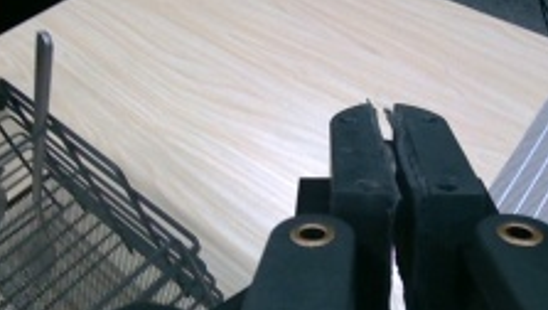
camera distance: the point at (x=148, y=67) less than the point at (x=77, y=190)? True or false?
false
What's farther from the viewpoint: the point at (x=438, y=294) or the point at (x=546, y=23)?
the point at (x=546, y=23)
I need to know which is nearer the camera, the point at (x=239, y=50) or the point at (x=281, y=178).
the point at (x=281, y=178)
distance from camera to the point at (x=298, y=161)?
42.8 centimeters
